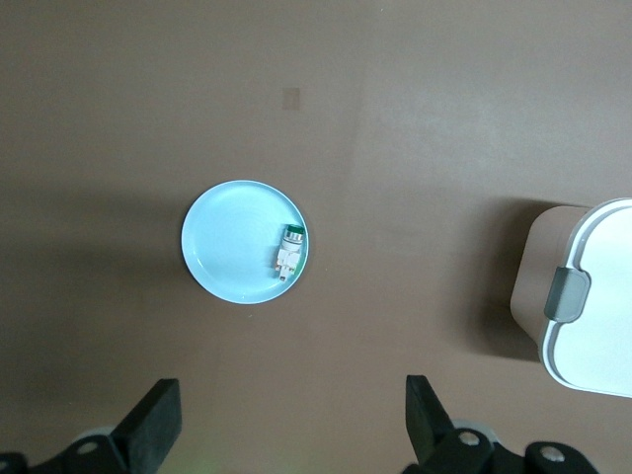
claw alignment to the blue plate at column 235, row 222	left: 4.5in / up: 2.1in
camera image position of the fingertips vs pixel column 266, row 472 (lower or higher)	higher
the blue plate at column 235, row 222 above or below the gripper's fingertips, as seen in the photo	above
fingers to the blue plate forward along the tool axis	16.1in
